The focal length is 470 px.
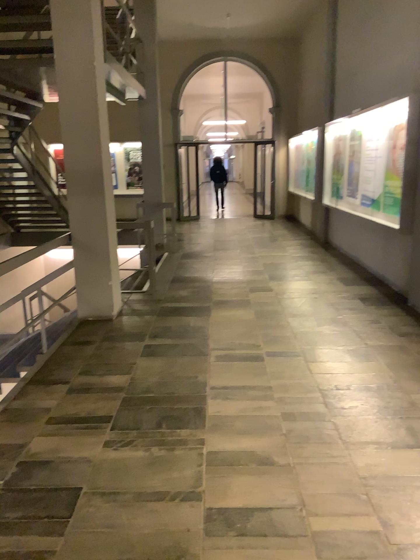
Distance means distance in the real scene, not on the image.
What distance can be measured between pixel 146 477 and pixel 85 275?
277cm

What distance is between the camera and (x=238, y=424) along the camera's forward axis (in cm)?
278

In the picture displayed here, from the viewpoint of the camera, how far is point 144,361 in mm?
3740

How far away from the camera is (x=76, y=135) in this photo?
4.42 metres

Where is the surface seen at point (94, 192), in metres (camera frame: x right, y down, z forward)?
(-1.11, -0.78, 4.50)

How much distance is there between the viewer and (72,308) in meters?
4.73

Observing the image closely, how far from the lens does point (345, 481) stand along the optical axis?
225cm

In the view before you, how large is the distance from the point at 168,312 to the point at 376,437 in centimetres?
273

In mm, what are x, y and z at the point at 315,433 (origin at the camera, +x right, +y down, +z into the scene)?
(607, 913, 2670)

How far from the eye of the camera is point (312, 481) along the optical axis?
2.26 m

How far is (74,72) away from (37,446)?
10.9ft

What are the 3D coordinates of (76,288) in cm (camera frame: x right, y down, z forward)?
(-137, 15, 483)

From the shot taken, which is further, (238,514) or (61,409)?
(61,409)

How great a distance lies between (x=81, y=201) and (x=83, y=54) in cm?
133

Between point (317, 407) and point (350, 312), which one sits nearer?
point (317, 407)

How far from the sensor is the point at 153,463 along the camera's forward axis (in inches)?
95.3

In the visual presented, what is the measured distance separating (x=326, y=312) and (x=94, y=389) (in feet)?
8.46

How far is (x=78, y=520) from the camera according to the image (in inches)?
80.3

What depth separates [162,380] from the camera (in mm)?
3385

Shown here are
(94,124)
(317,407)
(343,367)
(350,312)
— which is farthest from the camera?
(350,312)

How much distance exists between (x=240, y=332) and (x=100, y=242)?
1.64m

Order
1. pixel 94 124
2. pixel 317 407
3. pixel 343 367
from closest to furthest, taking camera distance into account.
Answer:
pixel 317 407 → pixel 343 367 → pixel 94 124
